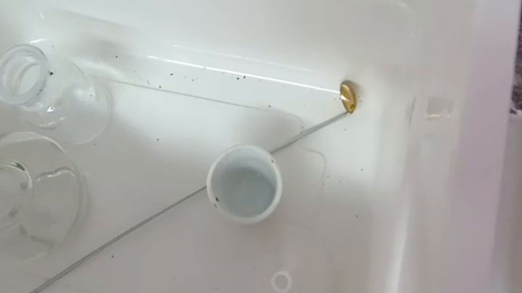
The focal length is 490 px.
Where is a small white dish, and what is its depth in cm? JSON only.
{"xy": [243, 177], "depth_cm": 29.6}
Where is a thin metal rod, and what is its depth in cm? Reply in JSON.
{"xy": [325, 123], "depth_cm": 32.5}
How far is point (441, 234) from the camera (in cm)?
14.3
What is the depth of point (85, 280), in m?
0.325
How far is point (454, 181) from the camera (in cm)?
14.2
